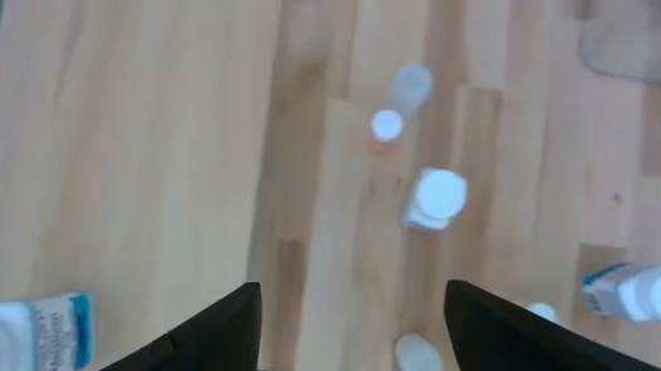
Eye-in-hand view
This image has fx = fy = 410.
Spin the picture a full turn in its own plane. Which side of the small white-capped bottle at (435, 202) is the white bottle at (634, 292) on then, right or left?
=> right
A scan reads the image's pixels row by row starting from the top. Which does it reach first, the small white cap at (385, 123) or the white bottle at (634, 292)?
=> the small white cap
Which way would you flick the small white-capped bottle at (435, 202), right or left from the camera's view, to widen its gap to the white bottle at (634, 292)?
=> left
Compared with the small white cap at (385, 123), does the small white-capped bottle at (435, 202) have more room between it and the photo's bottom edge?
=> no
